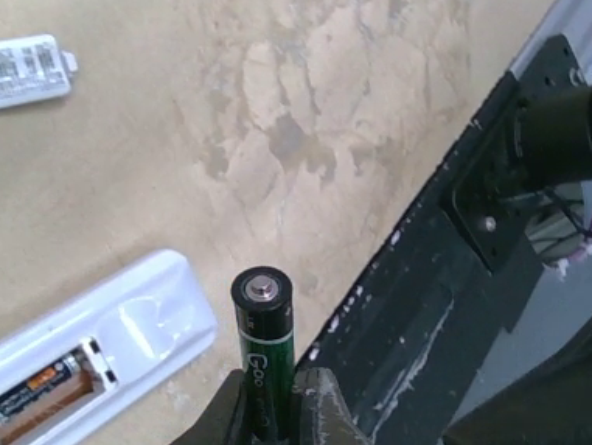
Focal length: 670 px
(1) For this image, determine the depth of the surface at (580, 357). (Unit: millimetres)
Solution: ~117 mm
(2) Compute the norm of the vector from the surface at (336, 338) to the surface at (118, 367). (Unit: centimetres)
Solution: ~13.5 cm
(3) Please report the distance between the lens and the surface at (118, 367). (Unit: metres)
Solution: ~0.261 m
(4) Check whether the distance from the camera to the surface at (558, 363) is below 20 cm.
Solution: yes
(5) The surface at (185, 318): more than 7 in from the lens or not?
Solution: yes
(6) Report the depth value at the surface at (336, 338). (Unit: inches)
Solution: ~14.2 in
